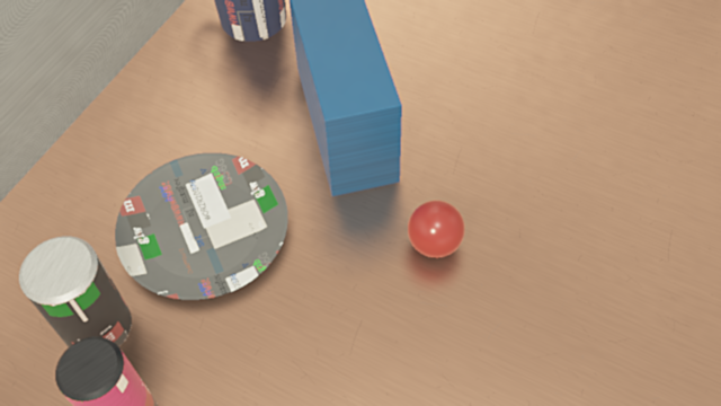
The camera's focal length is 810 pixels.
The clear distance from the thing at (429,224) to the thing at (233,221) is 5 inches.
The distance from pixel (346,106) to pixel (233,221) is 7 inches.
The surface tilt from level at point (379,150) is 90°.
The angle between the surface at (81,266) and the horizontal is 0°.
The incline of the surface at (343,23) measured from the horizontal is 0°.
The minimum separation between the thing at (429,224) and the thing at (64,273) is 11 inches.
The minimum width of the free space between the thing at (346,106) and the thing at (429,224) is 2 inches.
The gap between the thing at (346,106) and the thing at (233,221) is 2 inches.
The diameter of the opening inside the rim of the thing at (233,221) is 7 inches.
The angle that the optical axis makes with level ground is 57°.
